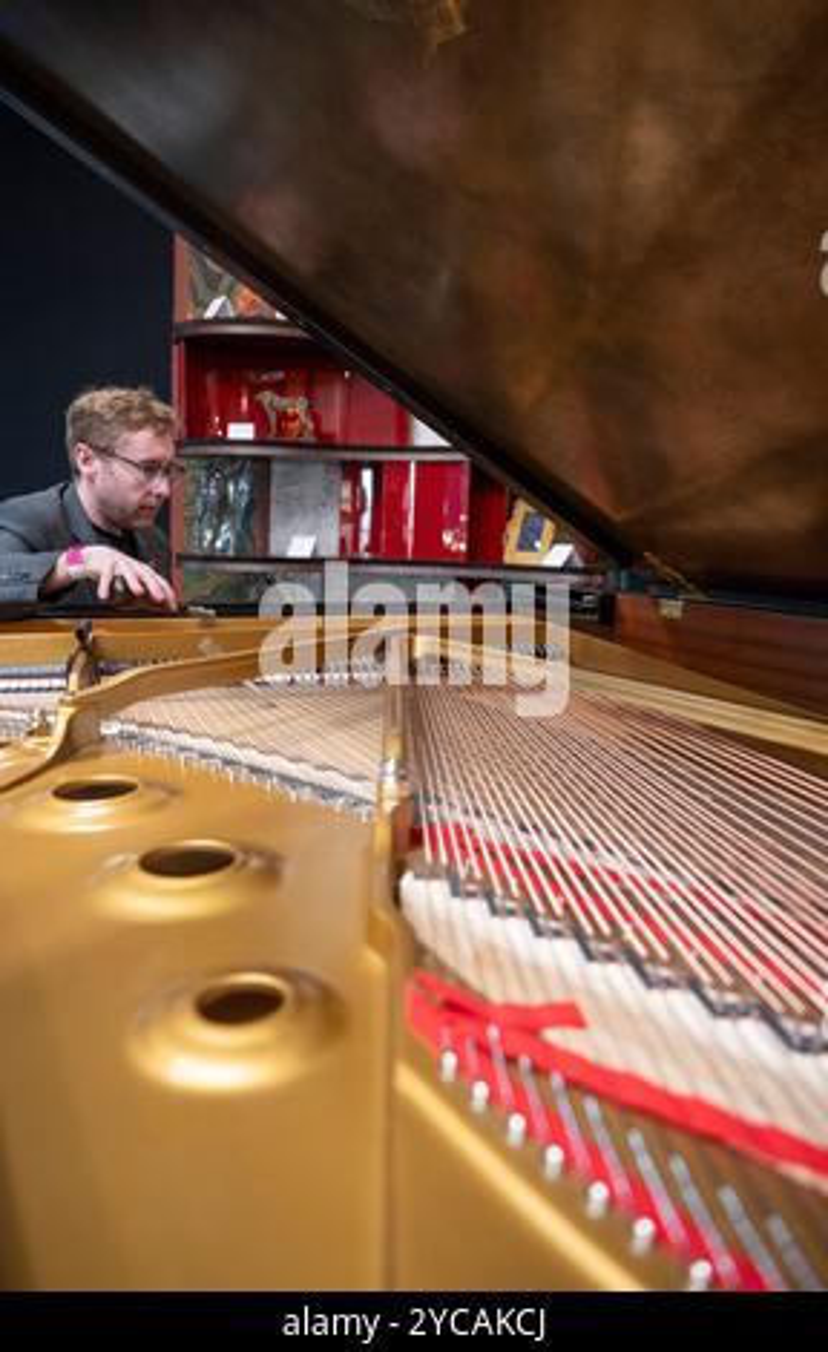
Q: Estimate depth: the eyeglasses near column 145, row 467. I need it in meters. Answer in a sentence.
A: It's 1.90 m away.
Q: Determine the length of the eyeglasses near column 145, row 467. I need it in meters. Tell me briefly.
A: About 0.14 m, I think.
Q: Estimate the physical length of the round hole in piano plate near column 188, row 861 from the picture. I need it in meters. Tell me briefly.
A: 0.07 m end to end.
